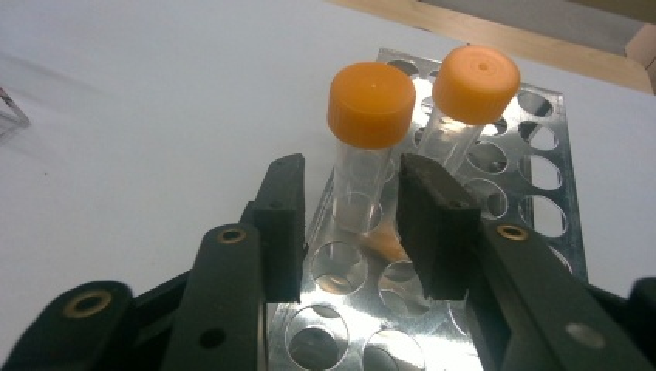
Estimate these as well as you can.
[request] Would shifting the orange-capped tube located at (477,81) to the right, in the camera's view, reduce its clearance from the orange cap located at (372,88)?
A) yes
B) no
[reply] B) no
[request] In standard pixel coordinates, does the orange-capped tube have a smaller x-coordinate than the orange cap located at (372,88)?
A) no
B) yes
[reply] A) no
